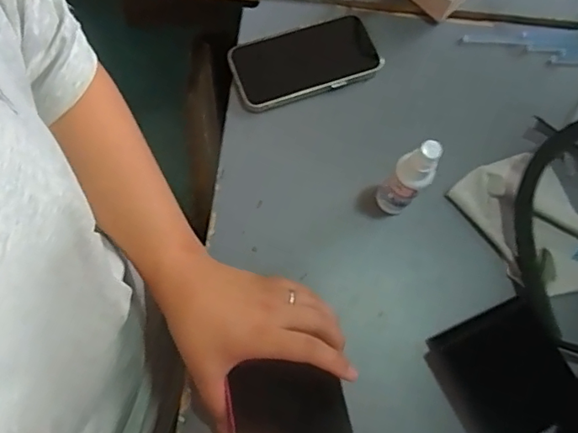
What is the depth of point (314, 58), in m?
0.526
